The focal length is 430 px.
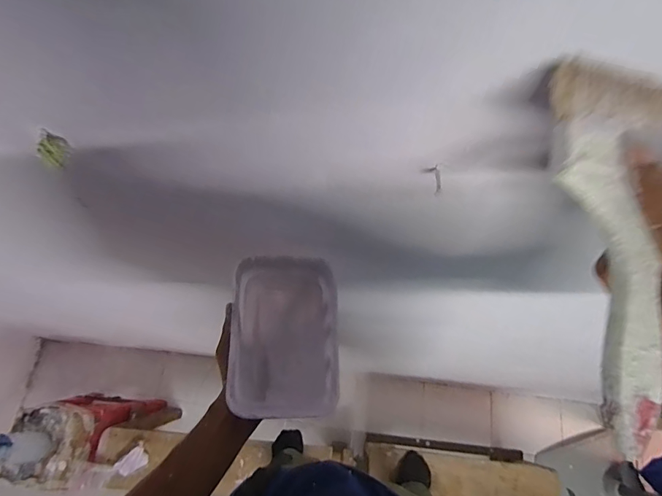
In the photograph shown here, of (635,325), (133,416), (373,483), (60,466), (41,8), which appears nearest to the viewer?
(635,325)

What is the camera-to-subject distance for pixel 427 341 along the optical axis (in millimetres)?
1771

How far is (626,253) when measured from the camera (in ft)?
0.68

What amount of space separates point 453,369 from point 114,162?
155.4 cm

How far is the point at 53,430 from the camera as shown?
4.474 ft

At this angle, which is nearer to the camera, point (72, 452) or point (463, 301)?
point (72, 452)

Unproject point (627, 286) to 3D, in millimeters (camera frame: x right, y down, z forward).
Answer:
(144, 19, 203)

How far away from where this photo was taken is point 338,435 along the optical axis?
68.89 inches

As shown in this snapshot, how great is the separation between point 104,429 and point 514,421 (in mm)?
1538

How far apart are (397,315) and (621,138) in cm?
157.6

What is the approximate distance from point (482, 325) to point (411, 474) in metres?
0.70

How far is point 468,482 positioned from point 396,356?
557mm

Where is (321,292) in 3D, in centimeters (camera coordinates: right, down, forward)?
(-1.1, 5.4, 52.0)

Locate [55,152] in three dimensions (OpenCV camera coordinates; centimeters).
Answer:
(-23.8, -8.2, 37.4)

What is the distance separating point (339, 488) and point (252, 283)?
292 millimetres

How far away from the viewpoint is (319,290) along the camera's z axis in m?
0.52

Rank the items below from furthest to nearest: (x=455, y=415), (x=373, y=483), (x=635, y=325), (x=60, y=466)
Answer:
1. (x=455, y=415)
2. (x=60, y=466)
3. (x=373, y=483)
4. (x=635, y=325)

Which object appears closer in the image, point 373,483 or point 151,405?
point 373,483

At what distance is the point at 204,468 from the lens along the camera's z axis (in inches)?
17.92

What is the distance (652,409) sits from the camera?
192mm

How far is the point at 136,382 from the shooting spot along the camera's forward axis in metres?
1.95

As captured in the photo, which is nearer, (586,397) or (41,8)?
(41,8)

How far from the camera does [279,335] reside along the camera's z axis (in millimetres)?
499
